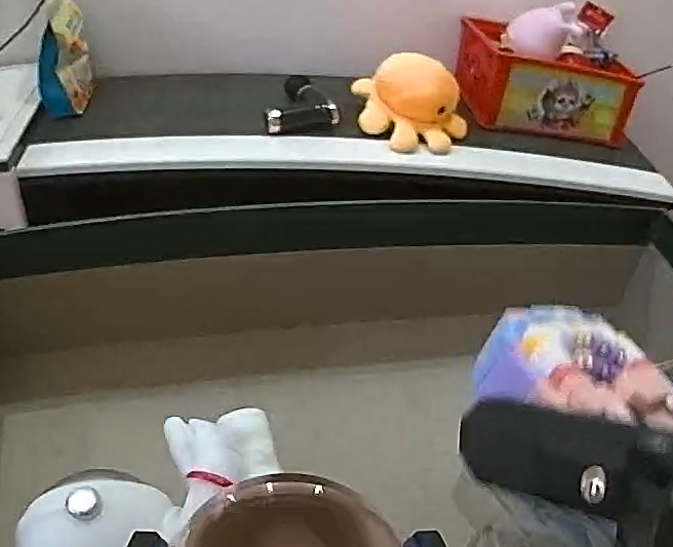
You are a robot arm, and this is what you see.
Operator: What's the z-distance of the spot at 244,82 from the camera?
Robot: Somewhere near 118.9 centimeters.
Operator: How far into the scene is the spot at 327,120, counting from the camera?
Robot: Roughly 104.7 centimeters from the viewpoint.
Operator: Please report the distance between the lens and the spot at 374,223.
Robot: Around 22.0 centimeters.
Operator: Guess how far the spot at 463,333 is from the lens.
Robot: Somewhere near 24.9 centimeters.
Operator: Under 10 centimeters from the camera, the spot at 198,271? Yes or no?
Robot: no
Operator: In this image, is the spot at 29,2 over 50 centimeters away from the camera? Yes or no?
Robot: yes
